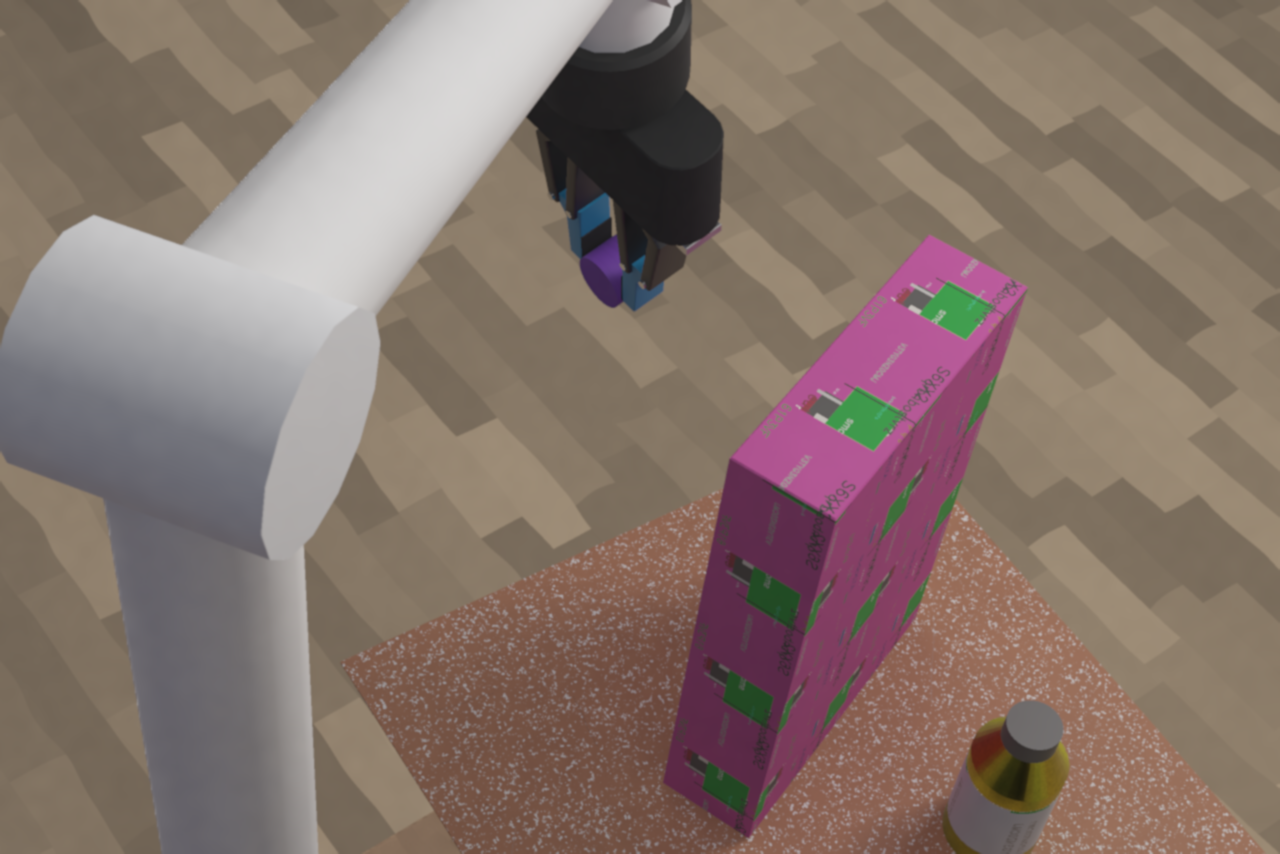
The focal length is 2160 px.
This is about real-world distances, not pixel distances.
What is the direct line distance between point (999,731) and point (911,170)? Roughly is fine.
5 ft.

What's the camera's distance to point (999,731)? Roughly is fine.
4 ft.

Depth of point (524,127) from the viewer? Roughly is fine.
8 ft.

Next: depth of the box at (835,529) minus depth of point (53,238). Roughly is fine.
-4 ft.

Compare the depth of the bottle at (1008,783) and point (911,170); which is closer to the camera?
The bottle at (1008,783).

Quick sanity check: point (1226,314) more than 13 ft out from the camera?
No.

